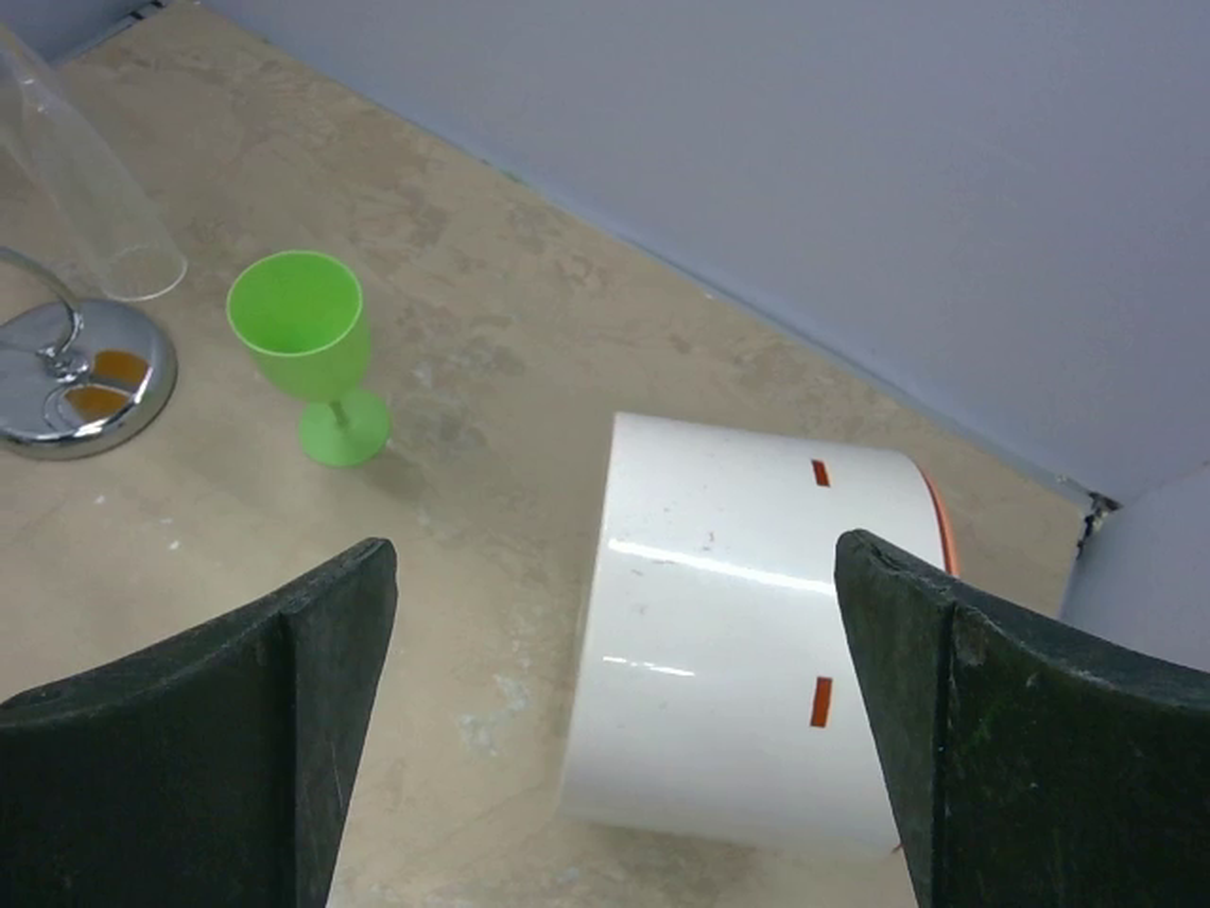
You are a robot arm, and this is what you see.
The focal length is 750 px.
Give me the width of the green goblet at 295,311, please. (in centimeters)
I'd estimate 7.1 centimeters.
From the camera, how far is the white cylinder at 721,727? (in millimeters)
Roughly 326 millimeters from the viewpoint.
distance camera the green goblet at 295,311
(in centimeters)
The green goblet at 295,311 sits about 51.9 centimeters away.
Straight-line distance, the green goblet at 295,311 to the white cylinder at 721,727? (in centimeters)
Straight line: 40.1 centimeters.
